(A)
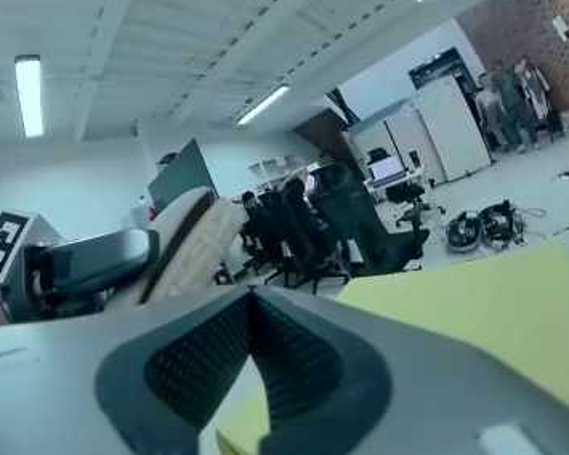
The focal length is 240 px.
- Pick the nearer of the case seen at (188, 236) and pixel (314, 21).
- The case seen at (188, 236)
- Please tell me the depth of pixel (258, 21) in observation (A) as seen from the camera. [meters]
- 1.94 metres
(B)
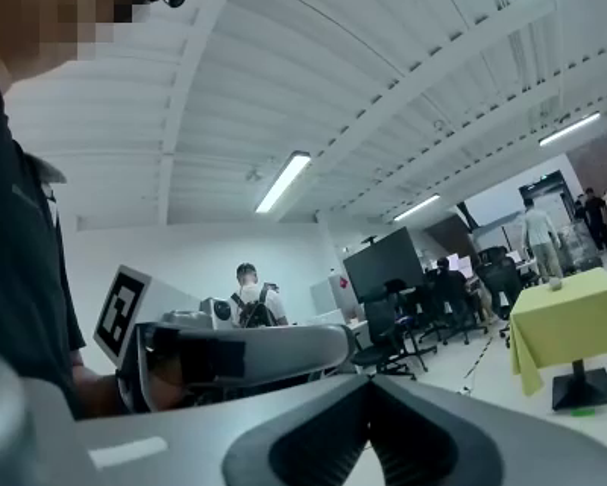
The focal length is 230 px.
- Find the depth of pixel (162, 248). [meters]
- 3.05 metres
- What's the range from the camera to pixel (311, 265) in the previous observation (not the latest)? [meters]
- 2.49 metres
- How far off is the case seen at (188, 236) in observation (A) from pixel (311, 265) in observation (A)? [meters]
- 2.37 metres
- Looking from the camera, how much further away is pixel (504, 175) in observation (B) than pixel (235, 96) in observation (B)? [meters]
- 1.60 metres
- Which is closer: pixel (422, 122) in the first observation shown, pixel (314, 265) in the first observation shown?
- Pixel (314, 265) in the first observation shown
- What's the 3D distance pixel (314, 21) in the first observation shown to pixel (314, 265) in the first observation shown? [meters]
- 2.99 metres
